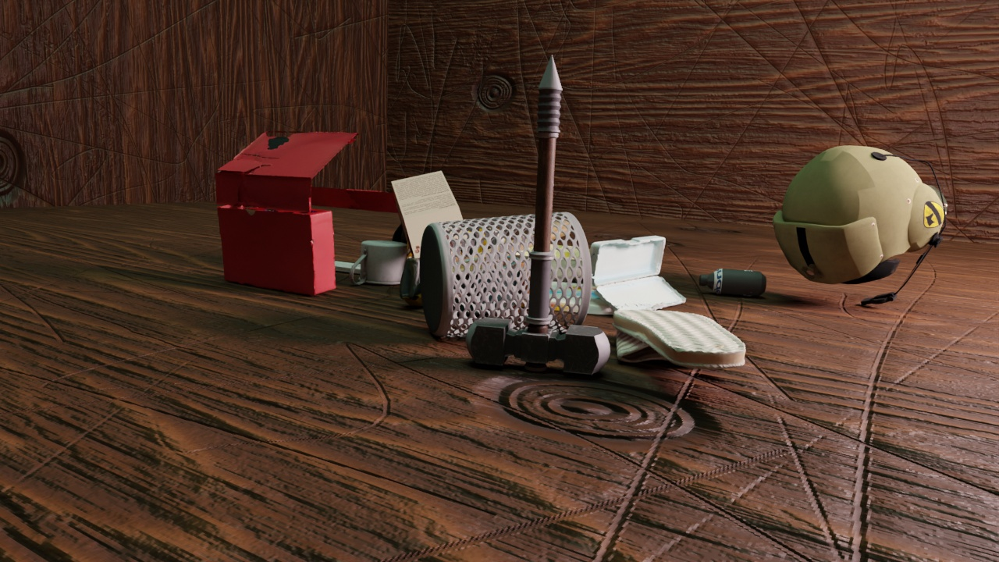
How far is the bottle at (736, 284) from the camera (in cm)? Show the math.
Edge pixels: (698, 280), (766, 284)
Real span across the line of sight ~ 12.0 cm
Span in pixels = sqrt((766 - 698)**2 + (284 - 280)**2) = 68 px
Focal length ~ 720 px
Distance = focal length * real span / span in pixels = 720 * 12.0 / 68 = 127.1 cm
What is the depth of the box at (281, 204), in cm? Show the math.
Edge pixels: (297, 132), (297, 294)
Real span across the line of sight ~ 26.0 cm
Span in pixels = 294 - 132 = 162 px
Distance = focal length * real span / span in pixels = 720 * 26.0 / 162 = 115.6 cm
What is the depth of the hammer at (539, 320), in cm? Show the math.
Edge pixels: (547, 63), (603, 367)
Real span across the line of sight ~ 32.1 cm
Span in pixels = sqrt((603 - 547)**2 + (367 - 63)**2) = 309 px
Distance = focal length * real span / span in pixels = 720 * 32.1 / 309 = 74.8 cm
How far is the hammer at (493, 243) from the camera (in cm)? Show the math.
Edge pixels: (420, 249), (585, 237)
Real span across the line of sight ~ 28.3 cm
Span in pixels = sqrt((585 - 420)**2 + (249 - 237)**2) = 165 px
Distance = focal length * real span / span in pixels = 720 * 28.3 / 165 = 123.5 cm
